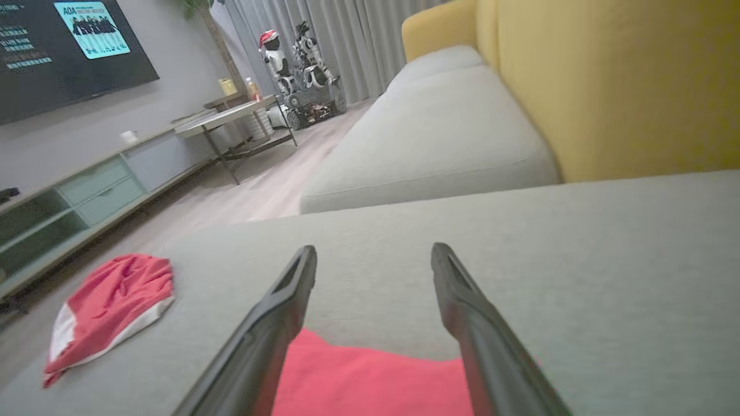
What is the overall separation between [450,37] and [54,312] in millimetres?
3114

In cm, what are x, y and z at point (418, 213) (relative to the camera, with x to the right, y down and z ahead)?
(6.5, -2.4, 38.5)

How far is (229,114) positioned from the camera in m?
1.90

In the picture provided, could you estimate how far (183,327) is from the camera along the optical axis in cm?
32.4

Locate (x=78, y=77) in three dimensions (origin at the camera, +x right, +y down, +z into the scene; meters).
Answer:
(-2.021, -1.069, 1.859)

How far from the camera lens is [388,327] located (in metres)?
0.24

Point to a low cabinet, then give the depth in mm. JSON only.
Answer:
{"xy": [87, 190], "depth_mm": 1687}

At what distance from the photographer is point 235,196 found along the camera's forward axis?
1.89 meters

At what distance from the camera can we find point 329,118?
3.16 metres

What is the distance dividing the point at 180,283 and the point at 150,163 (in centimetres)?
219.5

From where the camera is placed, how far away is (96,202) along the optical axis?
172.9 cm

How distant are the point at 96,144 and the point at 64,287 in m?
1.08

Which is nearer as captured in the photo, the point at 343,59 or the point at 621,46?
the point at 621,46

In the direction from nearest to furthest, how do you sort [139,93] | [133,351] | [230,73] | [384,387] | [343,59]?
[384,387] < [133,351] < [139,93] < [230,73] < [343,59]

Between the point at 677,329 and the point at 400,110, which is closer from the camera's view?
the point at 677,329

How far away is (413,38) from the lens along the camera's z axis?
2433 mm

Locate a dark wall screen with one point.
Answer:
(57, 51)

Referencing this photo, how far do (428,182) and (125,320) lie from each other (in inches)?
20.24

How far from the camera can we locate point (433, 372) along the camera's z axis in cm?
16.5
